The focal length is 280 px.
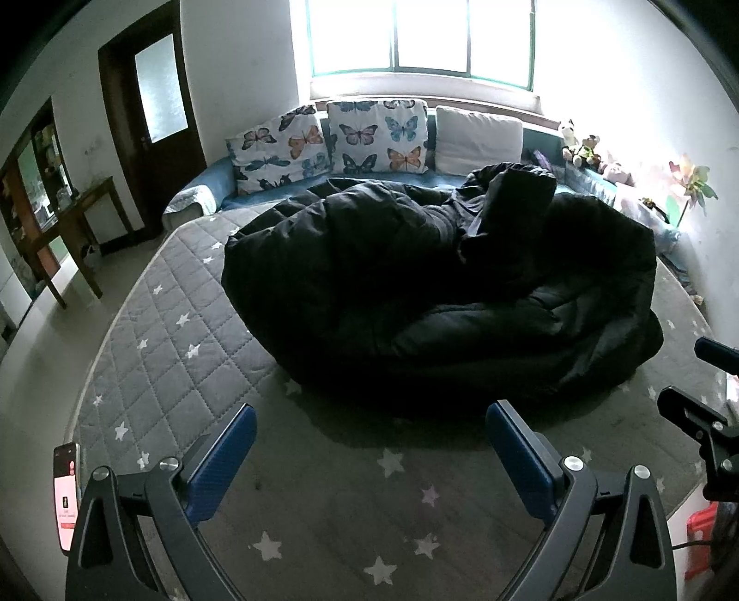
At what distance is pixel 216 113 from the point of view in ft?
5.047

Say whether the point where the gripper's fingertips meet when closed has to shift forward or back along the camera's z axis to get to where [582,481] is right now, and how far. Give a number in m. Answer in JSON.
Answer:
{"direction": "back", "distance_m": 0.075}

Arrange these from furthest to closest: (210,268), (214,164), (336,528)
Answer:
(214,164) → (210,268) → (336,528)

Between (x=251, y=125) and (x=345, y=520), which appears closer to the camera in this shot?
(x=345, y=520)

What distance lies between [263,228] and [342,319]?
13.0 cm

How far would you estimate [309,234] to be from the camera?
0.219 m

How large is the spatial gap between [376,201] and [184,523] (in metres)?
0.239

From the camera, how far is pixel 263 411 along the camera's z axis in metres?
0.277

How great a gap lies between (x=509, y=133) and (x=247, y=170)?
193.7cm

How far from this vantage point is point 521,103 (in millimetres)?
2066

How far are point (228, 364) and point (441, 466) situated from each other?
0.268 m

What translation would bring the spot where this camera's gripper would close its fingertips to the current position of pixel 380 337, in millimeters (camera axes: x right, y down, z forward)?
(8, -18, 100)

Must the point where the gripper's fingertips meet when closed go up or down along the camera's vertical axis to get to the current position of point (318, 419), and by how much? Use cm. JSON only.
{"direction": "down", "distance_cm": 6.7}

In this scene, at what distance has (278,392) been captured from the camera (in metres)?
0.293

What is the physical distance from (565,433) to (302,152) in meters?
2.014

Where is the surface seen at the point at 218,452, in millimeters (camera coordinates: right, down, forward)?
(-51, 45, 78)

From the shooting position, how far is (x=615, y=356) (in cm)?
21.8

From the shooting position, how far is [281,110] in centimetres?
165.7

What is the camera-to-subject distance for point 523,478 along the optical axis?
75 millimetres

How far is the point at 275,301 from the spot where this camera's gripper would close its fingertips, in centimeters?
13.5

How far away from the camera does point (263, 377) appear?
0.306 meters

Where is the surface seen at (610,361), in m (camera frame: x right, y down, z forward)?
(0.249, 0.046, 0.218)

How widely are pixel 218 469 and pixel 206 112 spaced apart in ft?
8.212

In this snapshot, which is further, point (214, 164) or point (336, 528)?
point (214, 164)

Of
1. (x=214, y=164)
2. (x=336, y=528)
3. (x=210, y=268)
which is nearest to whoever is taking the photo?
(x=336, y=528)

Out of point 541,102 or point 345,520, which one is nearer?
point 345,520

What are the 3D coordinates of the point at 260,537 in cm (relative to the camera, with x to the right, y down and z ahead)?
(-10.0, 19.7, 18.6)
